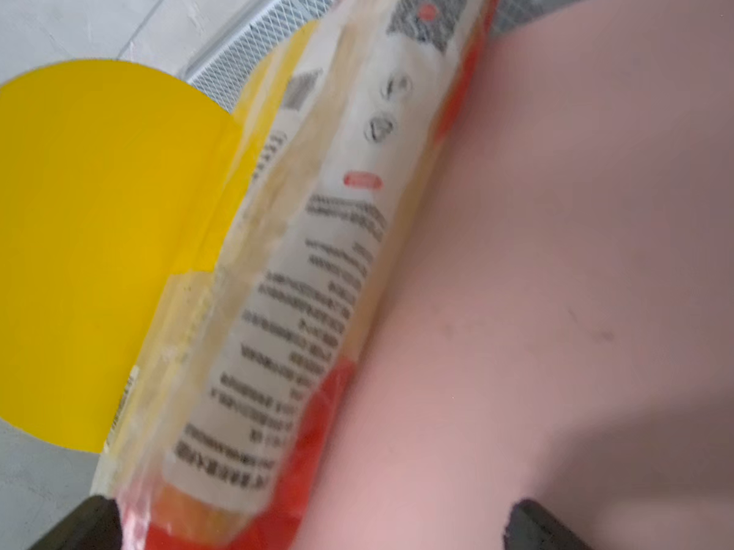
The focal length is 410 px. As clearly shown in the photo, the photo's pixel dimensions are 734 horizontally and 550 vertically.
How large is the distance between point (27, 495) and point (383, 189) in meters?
0.804

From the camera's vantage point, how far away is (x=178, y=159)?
0.737 feet

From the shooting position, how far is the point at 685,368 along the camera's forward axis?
9.9 centimetres

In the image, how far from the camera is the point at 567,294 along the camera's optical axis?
11.8 centimetres

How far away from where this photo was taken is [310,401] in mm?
120

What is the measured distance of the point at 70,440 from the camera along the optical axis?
0.602ft

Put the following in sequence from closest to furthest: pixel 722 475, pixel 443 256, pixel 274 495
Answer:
pixel 722 475, pixel 274 495, pixel 443 256

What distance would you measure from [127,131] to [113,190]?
3.2 cm

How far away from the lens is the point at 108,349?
7.71 inches

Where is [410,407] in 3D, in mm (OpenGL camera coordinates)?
(12, -40, -132)

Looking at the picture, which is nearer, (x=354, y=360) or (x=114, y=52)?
(x=354, y=360)

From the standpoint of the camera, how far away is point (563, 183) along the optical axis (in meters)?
0.131

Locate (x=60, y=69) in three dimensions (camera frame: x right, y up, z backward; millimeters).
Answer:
(-148, 93, -182)

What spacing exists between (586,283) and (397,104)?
7.5 cm

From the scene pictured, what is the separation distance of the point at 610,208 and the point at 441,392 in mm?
67

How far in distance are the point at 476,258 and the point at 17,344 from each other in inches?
7.86

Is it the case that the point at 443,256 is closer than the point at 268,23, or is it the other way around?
the point at 443,256

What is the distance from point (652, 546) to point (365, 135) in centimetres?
11.9

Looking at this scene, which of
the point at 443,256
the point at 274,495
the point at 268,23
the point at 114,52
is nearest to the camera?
the point at 274,495

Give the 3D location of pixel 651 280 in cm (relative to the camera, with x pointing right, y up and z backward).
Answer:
(6.7, -0.1, -10.9)

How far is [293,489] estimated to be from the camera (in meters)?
0.125

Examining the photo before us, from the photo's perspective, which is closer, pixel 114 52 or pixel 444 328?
pixel 444 328

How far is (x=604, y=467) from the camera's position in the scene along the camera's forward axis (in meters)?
0.100
